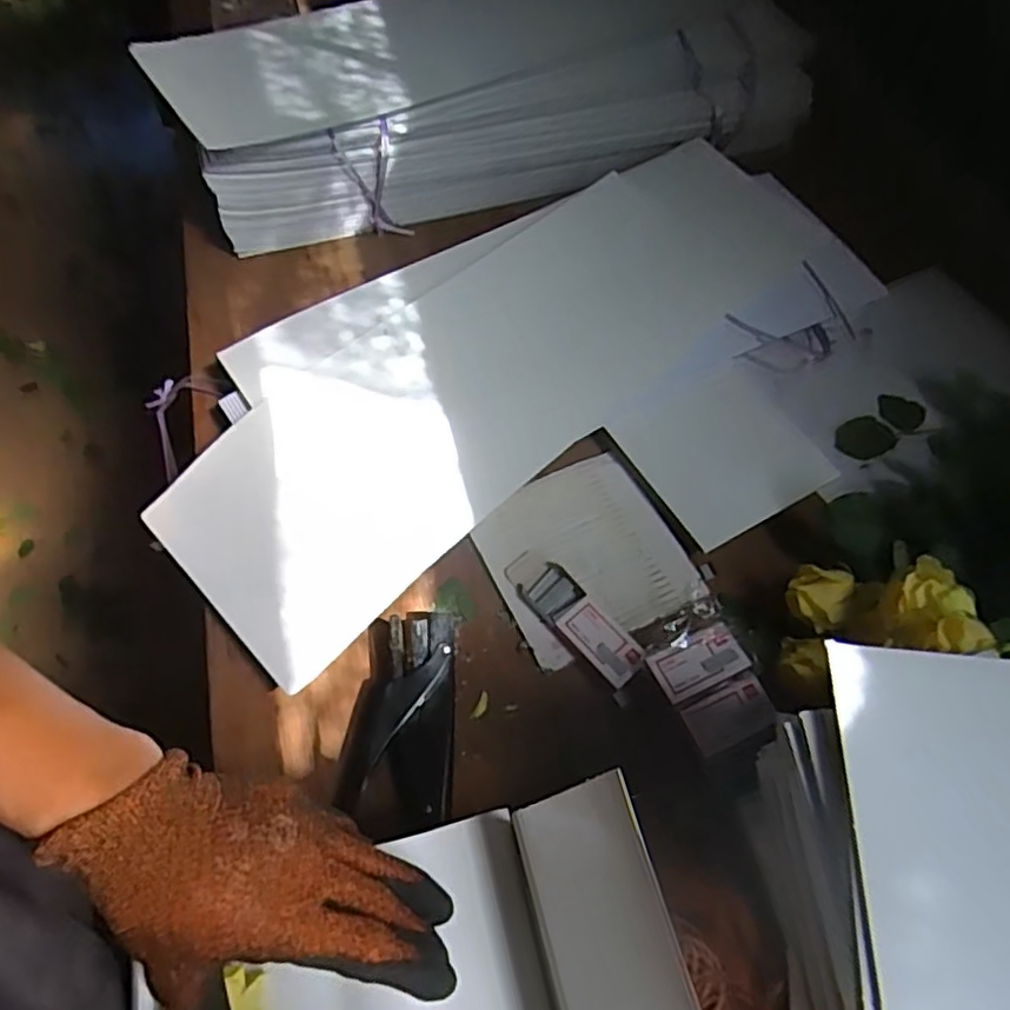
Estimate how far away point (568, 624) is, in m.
0.54
